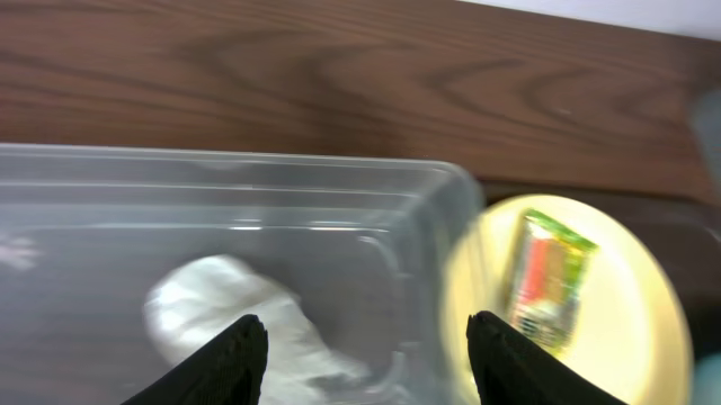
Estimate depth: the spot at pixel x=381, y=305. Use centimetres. I'd estimate 24.8cm.
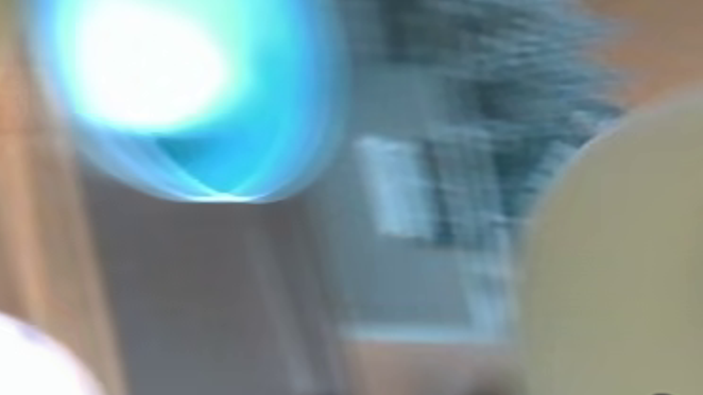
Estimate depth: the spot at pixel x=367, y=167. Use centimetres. I'd estimate 32.0cm.
